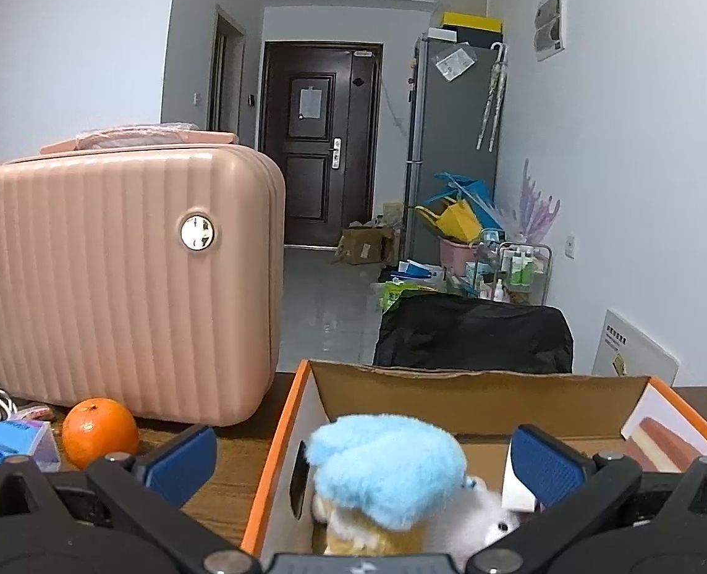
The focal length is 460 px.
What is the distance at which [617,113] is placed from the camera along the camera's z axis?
4.278 ft

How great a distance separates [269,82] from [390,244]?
2.07m

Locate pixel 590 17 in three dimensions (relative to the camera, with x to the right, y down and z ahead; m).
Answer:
(0.916, -1.078, 1.418)

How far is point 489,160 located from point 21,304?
2.83 m

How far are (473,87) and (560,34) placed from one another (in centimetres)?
97.6

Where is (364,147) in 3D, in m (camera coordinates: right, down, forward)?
(0.109, -1.393, 4.492)

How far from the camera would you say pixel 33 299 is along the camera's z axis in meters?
0.33

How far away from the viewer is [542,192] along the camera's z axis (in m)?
2.01

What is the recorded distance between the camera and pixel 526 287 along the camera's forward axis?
1.81 m

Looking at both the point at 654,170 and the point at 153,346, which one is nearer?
the point at 153,346

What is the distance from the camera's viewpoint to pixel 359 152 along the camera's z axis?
4507 millimetres

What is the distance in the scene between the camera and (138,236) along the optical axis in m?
0.32

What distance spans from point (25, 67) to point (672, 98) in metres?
3.33

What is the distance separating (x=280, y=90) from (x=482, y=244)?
3158 mm

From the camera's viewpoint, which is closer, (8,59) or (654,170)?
(654,170)

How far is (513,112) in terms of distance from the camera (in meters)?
2.44

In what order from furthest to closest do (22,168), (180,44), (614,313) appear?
(180,44)
(614,313)
(22,168)

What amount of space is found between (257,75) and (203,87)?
4.819 ft

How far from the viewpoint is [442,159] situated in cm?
280.0

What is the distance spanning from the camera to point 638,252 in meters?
1.20

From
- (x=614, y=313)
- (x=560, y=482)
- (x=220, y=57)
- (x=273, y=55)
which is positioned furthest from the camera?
(x=273, y=55)

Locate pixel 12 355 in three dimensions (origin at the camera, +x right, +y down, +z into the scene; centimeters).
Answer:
(-32.3, 5.9, 34.6)

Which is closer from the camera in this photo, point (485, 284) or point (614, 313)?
point (614, 313)
